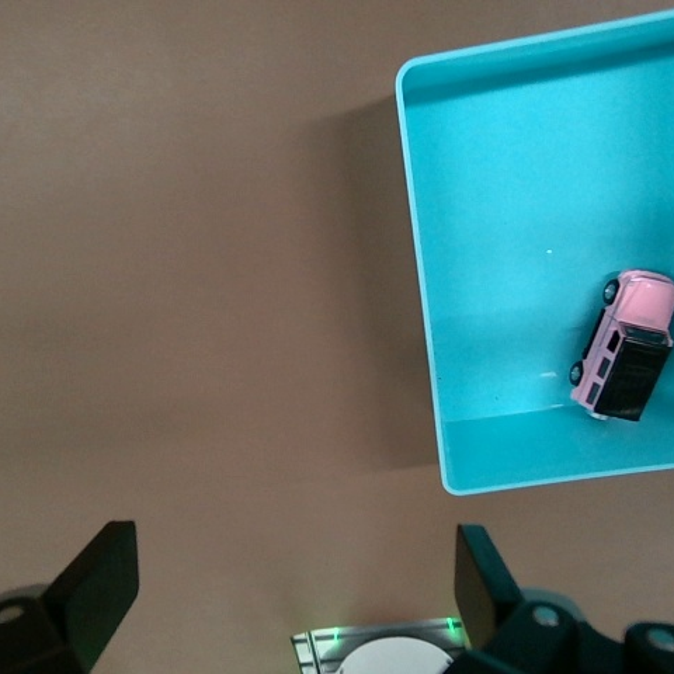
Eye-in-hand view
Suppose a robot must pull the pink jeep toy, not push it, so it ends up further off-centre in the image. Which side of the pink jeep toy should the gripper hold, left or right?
right
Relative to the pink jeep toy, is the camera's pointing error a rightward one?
no
